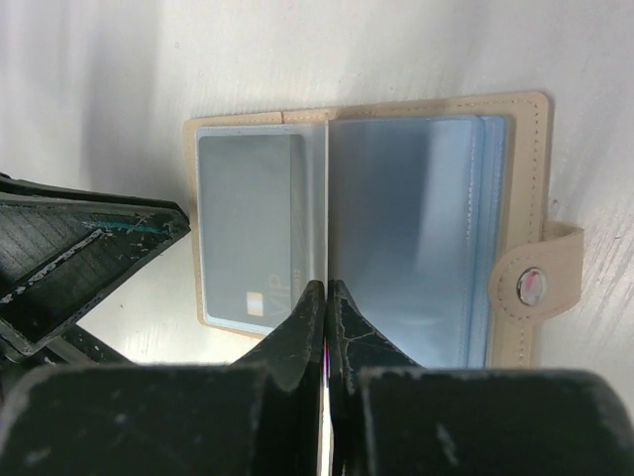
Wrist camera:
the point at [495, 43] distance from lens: 14 centimeters
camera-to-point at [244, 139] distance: 19 centimeters
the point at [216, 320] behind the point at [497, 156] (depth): 8 centimeters
